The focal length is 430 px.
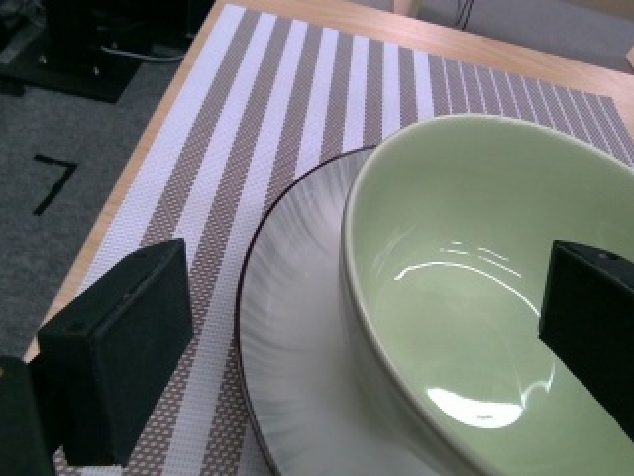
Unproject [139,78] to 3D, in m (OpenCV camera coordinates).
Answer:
(-0.500, -0.451, 1.225)

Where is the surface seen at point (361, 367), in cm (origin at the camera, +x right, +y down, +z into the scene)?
(1.1, 3.3, 10.9)

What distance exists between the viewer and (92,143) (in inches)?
41.63

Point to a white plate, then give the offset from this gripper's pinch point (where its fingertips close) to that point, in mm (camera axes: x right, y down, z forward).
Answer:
(306,328), offset (-17, 26, 46)

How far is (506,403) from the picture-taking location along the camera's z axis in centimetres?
16.0

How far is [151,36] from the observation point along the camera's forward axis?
4.323 feet

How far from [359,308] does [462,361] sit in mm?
91

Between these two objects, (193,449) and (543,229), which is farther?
(543,229)

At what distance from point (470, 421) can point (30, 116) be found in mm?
1249

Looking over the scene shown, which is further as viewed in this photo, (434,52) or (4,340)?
(4,340)

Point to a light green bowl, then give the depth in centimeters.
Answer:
(504, 298), 17.8 centimeters

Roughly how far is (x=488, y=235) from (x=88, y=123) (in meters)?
1.16

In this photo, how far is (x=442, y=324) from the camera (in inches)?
6.84

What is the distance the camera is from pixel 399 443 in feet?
0.47

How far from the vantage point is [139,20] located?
131.3cm

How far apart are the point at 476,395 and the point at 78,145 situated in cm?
112.3

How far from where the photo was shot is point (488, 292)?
180 millimetres

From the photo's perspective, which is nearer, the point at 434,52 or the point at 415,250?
the point at 415,250

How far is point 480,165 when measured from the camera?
15.7 cm
